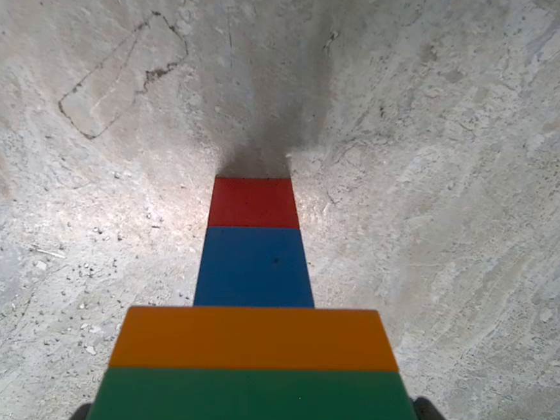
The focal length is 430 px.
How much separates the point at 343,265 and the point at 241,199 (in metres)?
0.065

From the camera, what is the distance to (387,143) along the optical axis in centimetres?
17.8

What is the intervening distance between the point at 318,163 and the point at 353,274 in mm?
55

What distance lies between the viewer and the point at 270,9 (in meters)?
0.152

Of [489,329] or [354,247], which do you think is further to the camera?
[489,329]

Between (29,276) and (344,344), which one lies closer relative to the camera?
(344,344)

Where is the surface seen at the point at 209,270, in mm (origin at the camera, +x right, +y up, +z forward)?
(-21, -16, 127)

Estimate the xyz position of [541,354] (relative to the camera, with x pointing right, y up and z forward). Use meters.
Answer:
(0.131, -0.067, 0.236)

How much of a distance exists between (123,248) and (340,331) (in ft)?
0.393

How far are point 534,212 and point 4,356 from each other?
0.258m

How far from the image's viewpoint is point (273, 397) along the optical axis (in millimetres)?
87

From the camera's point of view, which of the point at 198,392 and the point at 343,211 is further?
the point at 343,211

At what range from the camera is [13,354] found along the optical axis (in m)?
0.212

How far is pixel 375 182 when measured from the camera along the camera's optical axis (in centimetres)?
18.6

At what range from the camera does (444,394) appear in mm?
244

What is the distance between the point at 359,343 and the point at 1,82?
0.499 feet

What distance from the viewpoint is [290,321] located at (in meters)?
0.107

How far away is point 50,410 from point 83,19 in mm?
191

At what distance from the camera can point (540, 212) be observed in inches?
7.83

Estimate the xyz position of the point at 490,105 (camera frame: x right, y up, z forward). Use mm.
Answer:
(82, 39, 175)

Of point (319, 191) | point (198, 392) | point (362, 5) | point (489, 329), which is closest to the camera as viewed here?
point (198, 392)

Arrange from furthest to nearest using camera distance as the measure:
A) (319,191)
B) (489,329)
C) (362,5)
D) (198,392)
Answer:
(489,329)
(319,191)
(362,5)
(198,392)

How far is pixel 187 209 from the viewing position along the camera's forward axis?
7.25 inches
